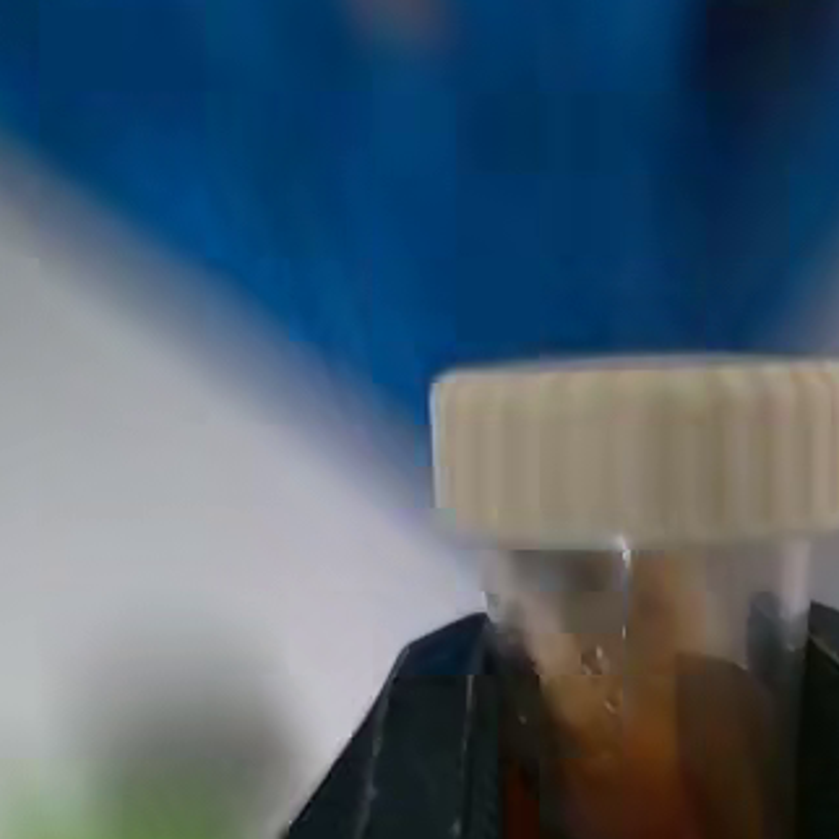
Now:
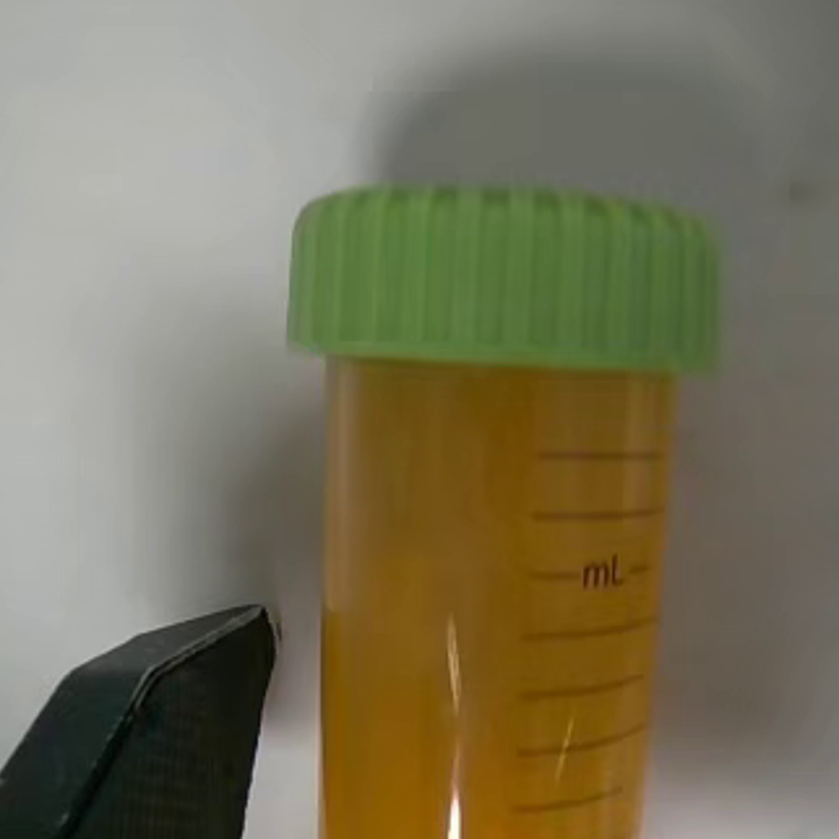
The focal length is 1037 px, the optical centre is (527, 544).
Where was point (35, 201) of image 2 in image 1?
out of view
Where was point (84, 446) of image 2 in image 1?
out of view
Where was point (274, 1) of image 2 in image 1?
[38, 505]
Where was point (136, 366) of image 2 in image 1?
out of view
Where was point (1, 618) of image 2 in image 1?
out of view
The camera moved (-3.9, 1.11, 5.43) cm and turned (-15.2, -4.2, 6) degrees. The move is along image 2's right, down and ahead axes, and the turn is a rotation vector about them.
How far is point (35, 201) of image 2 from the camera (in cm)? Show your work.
In image 1: out of view, so can't triangulate
Estimated depth ≈ 9.6 cm
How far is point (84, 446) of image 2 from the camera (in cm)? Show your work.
In image 1: out of view, so can't triangulate
Estimated depth ≈ 10.0 cm
